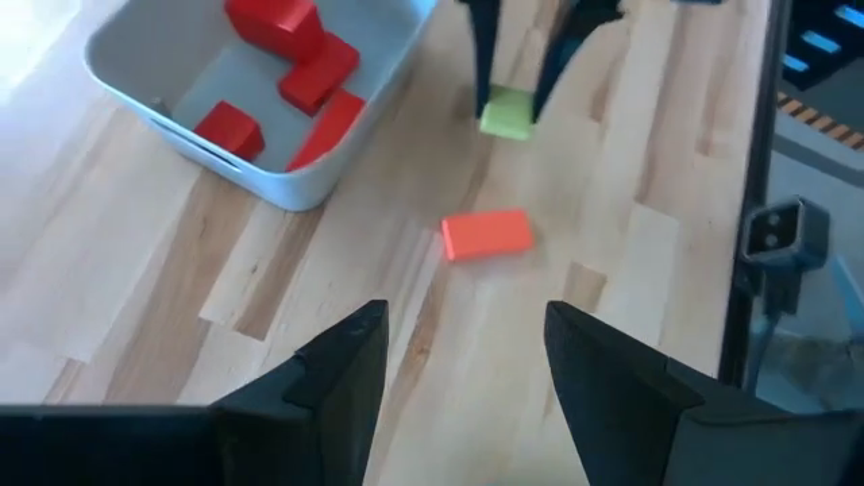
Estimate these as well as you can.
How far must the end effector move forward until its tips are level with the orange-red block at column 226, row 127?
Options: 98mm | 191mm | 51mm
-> 191mm
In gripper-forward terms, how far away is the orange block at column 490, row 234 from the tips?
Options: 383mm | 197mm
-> 197mm
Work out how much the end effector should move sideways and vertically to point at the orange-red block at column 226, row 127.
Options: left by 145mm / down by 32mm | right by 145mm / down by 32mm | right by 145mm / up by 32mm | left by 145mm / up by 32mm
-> left by 145mm / up by 32mm
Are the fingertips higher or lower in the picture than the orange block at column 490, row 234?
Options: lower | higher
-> lower
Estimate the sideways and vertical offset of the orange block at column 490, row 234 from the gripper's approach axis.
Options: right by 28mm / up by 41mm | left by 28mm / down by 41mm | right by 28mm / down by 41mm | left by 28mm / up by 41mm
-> right by 28mm / down by 41mm
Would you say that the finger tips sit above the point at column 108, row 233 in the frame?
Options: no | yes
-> no
